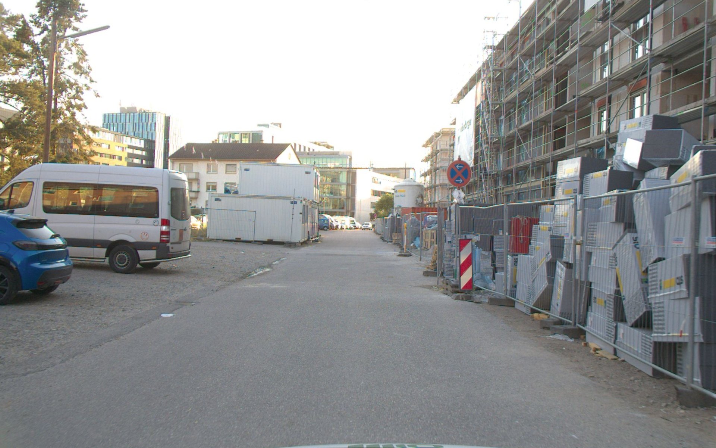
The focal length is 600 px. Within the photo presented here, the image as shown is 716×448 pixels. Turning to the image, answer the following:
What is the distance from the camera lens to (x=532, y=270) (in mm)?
10944

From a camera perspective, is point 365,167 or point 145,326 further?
point 365,167

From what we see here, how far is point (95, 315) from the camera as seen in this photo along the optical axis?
955 cm

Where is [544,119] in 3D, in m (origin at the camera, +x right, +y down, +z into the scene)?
(9.13, -4.86, 30.43)

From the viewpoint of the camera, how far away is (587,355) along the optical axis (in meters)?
7.55

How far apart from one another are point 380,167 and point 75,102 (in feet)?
89.0

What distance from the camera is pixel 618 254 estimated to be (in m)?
7.78

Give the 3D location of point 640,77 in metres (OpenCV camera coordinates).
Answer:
(8.94, -4.41, 19.49)

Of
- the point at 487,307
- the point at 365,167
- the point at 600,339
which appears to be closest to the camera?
the point at 600,339

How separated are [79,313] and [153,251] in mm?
5710

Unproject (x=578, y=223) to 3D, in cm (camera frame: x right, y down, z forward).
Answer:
(324, 4, 910)

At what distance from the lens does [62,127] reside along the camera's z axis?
4703cm

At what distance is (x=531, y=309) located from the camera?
35.9ft

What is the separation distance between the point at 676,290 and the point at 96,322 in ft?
25.3

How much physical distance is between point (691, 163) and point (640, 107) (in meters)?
17.3

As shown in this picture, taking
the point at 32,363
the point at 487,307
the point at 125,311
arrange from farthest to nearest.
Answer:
1. the point at 487,307
2. the point at 125,311
3. the point at 32,363

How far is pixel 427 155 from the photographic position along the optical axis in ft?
261

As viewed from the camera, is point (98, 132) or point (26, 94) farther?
point (98, 132)

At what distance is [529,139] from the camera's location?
34521 millimetres

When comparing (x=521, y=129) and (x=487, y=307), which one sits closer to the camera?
(x=487, y=307)

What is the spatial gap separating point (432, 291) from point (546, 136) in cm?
2061

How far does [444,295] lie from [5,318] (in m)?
8.42

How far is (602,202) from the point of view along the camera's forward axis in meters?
9.06
